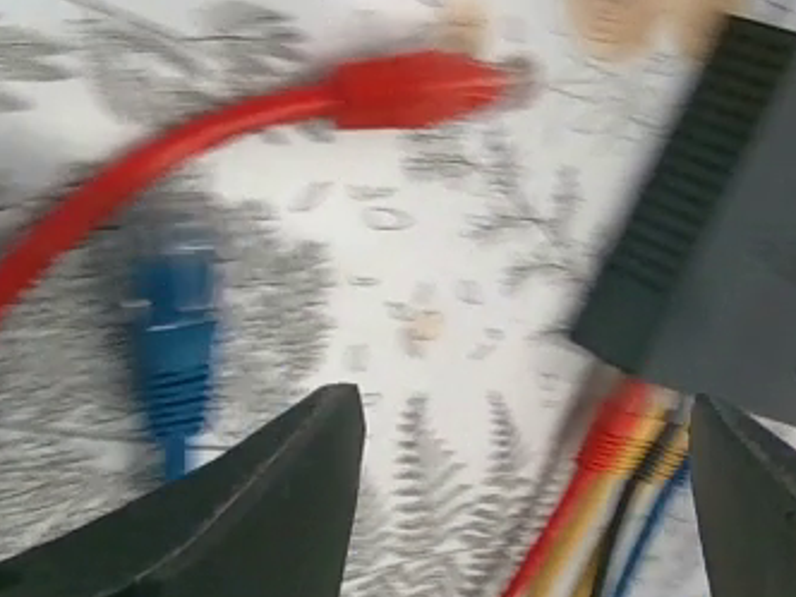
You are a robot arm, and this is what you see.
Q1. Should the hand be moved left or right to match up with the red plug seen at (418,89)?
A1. Left

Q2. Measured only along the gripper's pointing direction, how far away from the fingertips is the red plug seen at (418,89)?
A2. 54 mm

